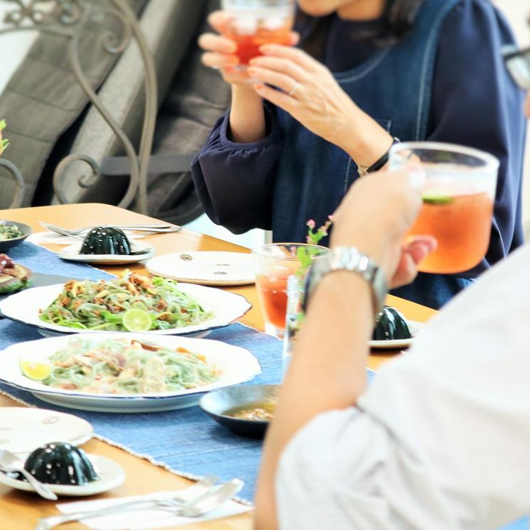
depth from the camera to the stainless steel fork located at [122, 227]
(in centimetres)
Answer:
224.6 cm
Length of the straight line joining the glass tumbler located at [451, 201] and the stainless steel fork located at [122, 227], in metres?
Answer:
1.039 m
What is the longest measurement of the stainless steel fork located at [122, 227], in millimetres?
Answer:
187 mm
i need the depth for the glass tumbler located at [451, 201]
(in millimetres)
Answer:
1258 mm
